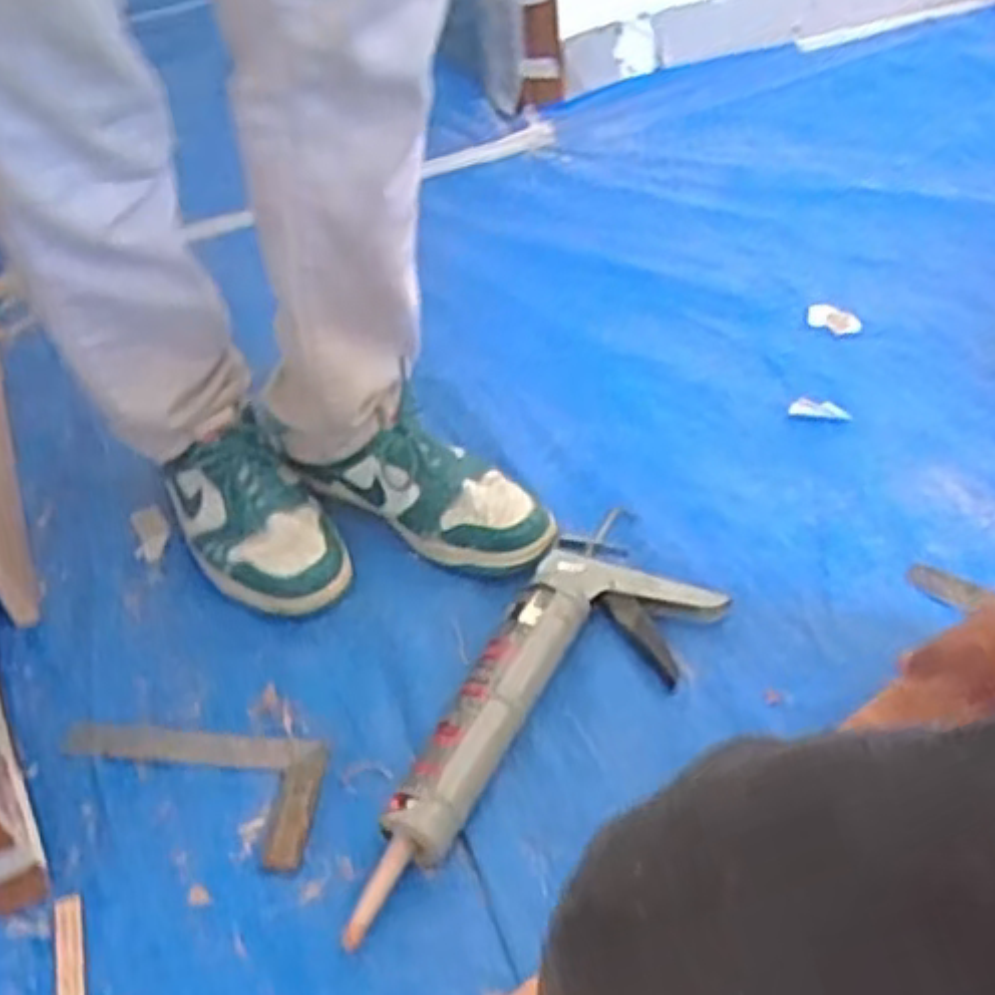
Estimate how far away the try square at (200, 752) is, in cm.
83.6
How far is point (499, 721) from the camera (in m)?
0.814
